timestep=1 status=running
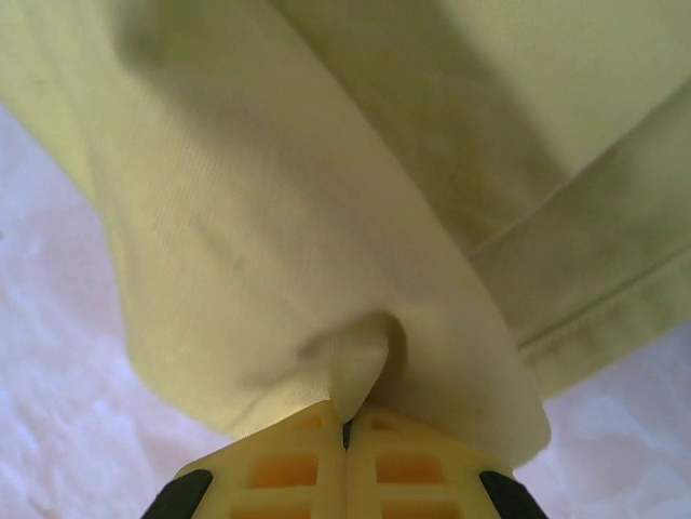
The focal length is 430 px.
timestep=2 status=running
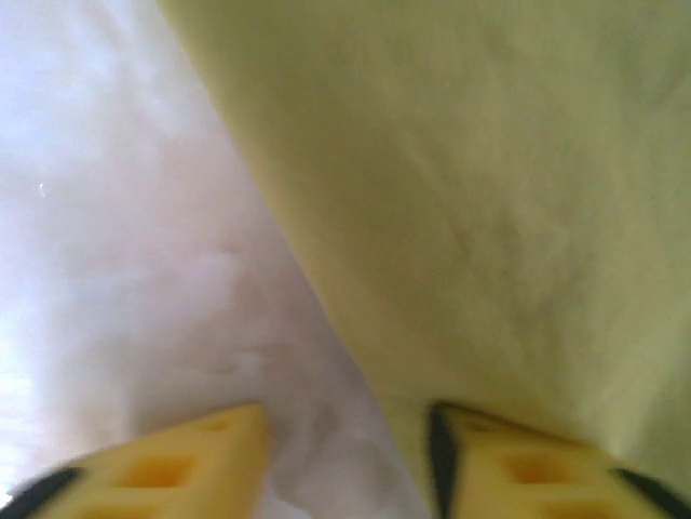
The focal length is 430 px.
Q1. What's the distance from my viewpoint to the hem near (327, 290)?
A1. 8.5 centimeters

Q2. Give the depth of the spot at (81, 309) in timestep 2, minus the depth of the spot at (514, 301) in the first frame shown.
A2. -4.1 centimeters

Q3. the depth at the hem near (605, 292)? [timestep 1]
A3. 10.9 centimeters

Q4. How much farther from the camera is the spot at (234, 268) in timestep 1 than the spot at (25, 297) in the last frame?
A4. 2.4 centimeters

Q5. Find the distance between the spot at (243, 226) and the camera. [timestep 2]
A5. 8.1 centimeters

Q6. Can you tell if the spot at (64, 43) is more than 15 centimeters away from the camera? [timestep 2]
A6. no

